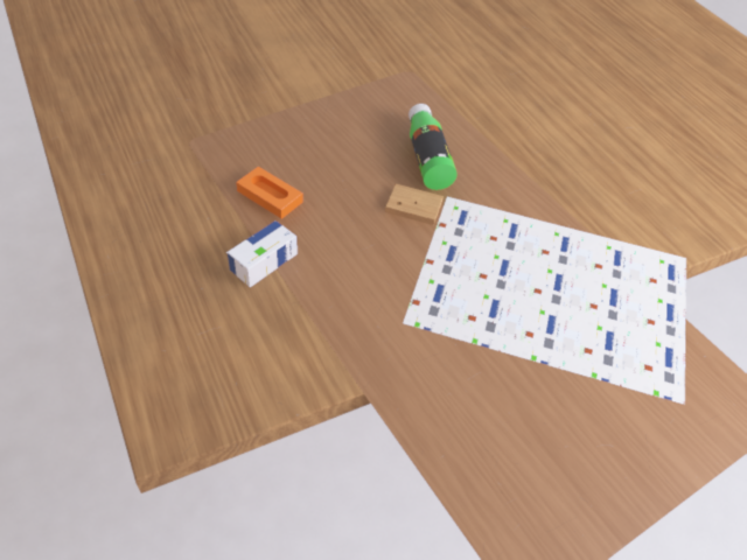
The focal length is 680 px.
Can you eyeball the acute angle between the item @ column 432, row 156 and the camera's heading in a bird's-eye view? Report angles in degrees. 14
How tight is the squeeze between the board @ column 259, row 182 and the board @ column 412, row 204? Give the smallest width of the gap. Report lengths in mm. 102
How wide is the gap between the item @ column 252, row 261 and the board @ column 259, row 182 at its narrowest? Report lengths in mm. 33
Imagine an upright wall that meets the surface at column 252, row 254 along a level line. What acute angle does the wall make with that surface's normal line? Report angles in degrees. 0
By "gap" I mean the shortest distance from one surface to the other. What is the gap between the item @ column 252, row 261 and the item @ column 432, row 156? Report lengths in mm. 190
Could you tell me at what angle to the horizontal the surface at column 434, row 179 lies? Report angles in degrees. 90
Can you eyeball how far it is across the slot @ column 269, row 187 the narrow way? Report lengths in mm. 18
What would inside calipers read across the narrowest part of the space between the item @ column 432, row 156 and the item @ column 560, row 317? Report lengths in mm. 14
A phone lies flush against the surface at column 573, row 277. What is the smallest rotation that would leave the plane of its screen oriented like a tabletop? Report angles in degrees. 0
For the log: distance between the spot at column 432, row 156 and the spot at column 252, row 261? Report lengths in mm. 270
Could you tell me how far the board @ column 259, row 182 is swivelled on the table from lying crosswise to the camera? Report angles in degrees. 37
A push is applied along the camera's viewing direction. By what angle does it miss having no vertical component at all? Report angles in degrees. 50
